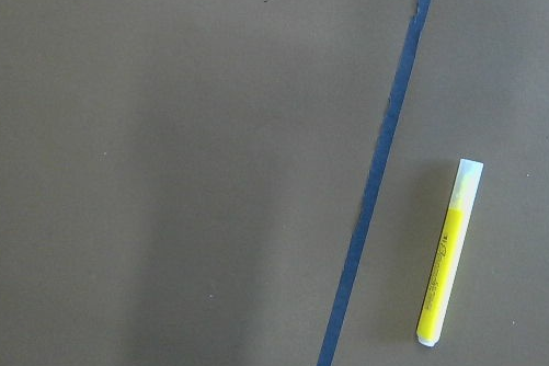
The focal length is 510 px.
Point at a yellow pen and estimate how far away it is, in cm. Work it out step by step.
Pixel: (448, 253)
Edges: (425, 344), (471, 161)
Span in the image = sqrt((471 - 425)**2 + (344 - 161)**2) = 189 px
Real span ~ 13.2 cm
Distance = focal length * real span / span in the image = 510 * 13.2 / 189 = 35.6 cm
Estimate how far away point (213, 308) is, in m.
0.373
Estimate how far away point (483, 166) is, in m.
0.359
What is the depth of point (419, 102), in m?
0.361
